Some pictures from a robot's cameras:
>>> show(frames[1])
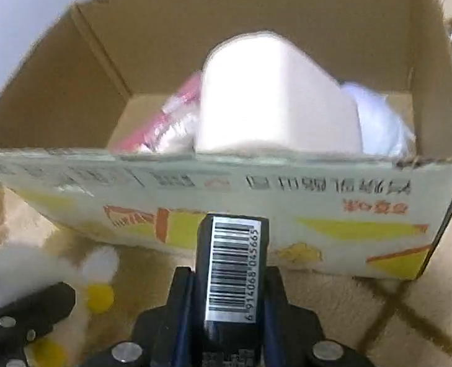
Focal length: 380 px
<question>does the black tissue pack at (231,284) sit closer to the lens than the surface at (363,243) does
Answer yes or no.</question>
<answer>yes</answer>
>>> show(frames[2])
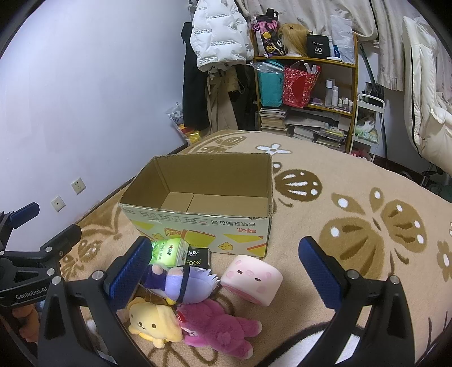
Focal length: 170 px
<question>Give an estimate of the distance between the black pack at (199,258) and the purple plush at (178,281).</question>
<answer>~8.4 centimeters</answer>
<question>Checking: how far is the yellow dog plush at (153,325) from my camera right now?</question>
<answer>~15.9 centimeters</answer>
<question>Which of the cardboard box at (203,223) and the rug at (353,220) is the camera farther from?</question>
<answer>the rug</answer>
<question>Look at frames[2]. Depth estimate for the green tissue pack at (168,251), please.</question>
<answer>~25.1 centimeters</answer>
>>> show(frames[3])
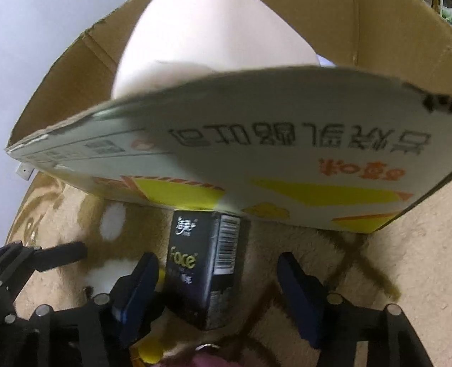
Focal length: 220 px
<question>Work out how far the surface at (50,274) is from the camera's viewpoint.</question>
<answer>~17.3 centimeters</answer>
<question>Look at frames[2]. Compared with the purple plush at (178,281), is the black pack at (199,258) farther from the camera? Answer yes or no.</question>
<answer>yes</answer>
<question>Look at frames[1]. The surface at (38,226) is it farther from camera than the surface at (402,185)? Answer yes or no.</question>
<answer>yes</answer>
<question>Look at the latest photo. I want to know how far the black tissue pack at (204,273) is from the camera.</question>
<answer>~10.6 centimeters</answer>
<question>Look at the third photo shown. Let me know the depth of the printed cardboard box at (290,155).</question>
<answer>~4.9 centimeters</answer>
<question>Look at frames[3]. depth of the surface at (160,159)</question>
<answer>~6.7 centimeters</answer>
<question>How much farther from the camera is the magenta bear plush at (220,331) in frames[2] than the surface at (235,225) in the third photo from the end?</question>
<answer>4.9 centimeters</answer>
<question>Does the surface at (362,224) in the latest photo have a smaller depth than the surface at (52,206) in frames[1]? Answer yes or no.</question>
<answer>yes</answer>
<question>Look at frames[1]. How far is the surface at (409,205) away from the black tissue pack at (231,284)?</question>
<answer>~7.0 centimeters</answer>
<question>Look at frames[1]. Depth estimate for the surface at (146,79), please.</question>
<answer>~30.9 centimeters</answer>
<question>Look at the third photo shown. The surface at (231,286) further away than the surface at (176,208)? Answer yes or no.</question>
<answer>no</answer>
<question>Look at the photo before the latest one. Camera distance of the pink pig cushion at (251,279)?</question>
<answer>~19.7 centimeters</answer>
